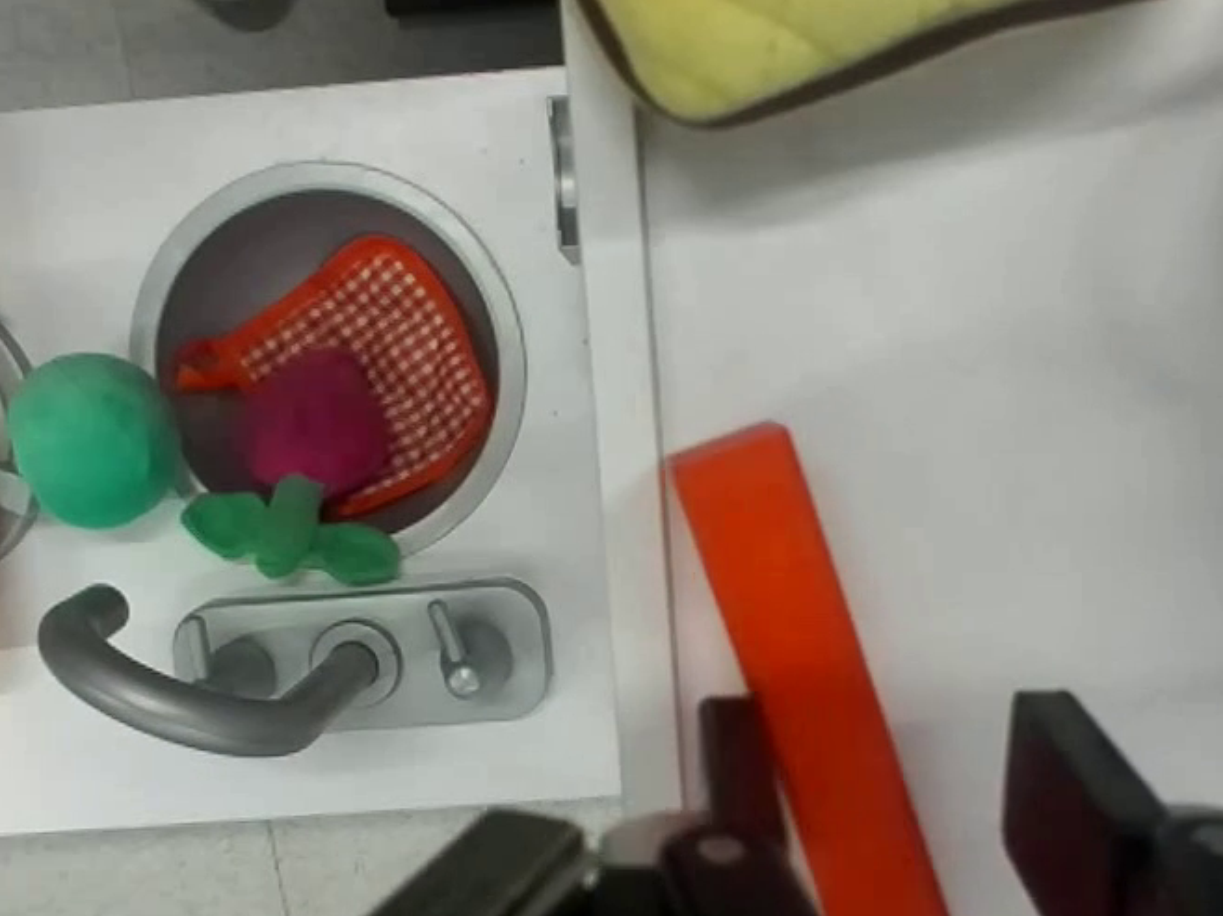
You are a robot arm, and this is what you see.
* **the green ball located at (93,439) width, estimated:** 0.060 m.
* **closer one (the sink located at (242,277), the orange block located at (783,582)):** The orange block.
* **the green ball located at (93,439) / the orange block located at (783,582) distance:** 0.407 m.
